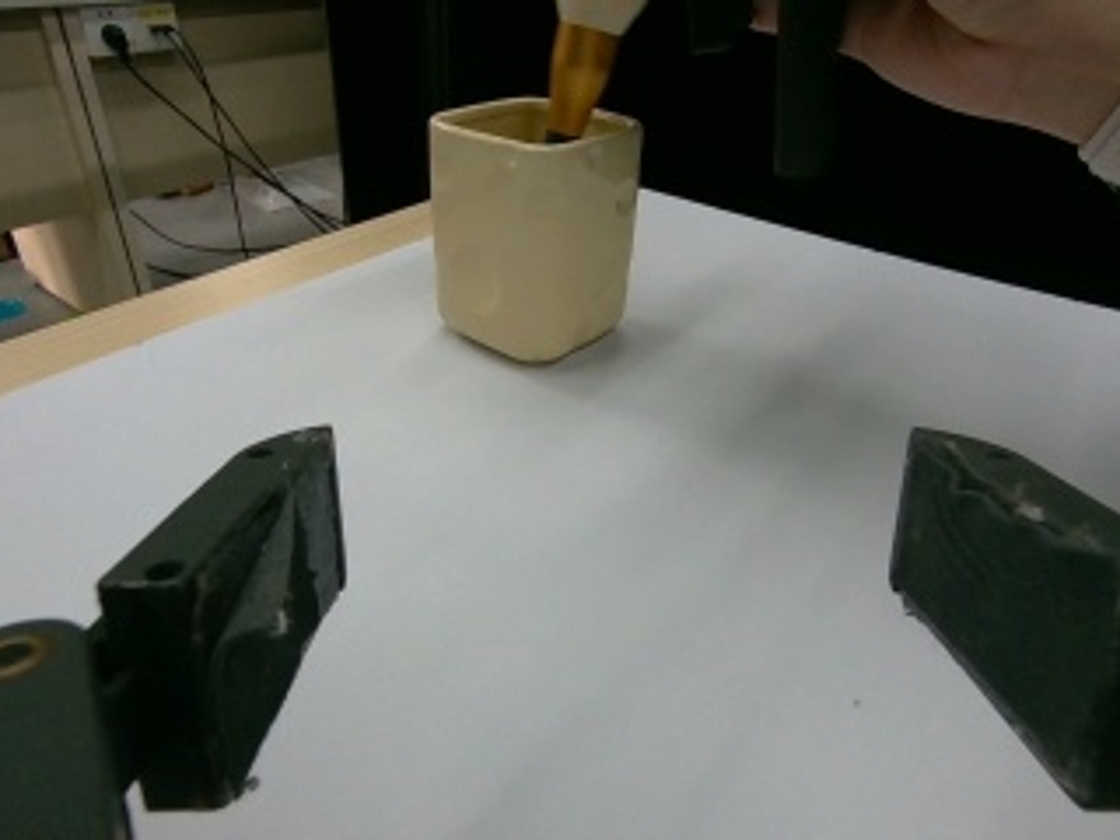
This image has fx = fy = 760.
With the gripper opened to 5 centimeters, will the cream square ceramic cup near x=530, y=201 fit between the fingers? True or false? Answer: False.
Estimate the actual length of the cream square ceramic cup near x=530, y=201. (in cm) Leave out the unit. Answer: 13.6
